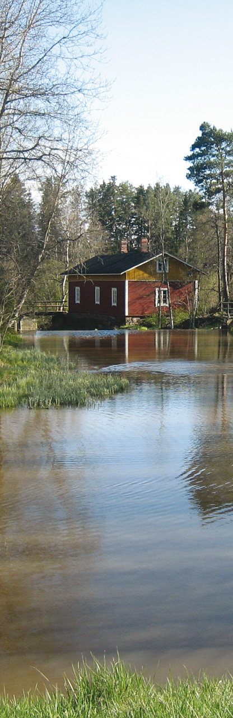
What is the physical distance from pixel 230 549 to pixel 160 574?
2.64 feet

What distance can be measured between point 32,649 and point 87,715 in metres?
1.14

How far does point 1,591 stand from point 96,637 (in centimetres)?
105

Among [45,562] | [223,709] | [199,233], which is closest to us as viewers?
[223,709]

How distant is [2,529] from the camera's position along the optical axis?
22.0 ft

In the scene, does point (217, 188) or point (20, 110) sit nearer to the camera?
point (20, 110)

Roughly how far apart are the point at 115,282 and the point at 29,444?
45.7m

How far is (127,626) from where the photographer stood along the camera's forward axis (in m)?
4.73

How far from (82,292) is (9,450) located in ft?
166

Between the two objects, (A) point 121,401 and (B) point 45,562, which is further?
(A) point 121,401

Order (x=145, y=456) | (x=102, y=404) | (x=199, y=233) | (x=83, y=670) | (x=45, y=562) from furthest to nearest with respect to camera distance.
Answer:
(x=199, y=233), (x=102, y=404), (x=145, y=456), (x=45, y=562), (x=83, y=670)

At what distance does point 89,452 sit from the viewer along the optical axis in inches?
396

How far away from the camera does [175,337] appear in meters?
39.0

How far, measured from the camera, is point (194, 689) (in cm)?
361

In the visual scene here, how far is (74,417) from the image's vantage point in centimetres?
1288

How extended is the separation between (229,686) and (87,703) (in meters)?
0.73

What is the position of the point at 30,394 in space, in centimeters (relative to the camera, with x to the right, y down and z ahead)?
(-174, 71, 1468)

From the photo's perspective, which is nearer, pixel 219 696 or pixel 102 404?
pixel 219 696

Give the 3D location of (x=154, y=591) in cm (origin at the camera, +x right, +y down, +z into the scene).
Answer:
(28, 169, 530)

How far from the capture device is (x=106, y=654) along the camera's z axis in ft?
14.3

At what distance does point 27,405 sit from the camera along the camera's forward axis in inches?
553

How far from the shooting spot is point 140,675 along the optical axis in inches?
160

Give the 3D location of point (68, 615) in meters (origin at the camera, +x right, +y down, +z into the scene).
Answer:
(-0.33, 1.75, 4.95)
